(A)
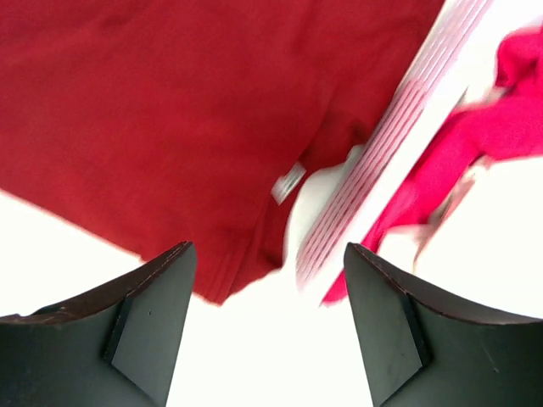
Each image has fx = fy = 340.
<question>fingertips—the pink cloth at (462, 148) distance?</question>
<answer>about 19.4 cm</answer>
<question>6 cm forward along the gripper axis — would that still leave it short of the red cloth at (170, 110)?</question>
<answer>yes</answer>
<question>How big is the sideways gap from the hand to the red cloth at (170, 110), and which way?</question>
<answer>7.4 cm to the left</answer>
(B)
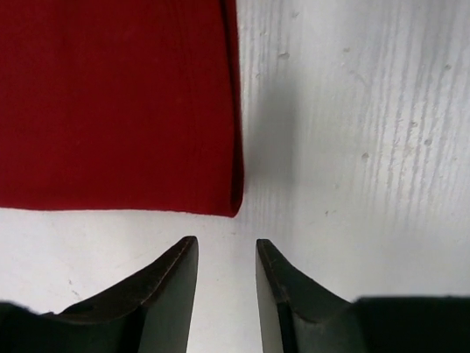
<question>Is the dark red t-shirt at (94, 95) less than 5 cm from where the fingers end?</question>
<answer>no</answer>
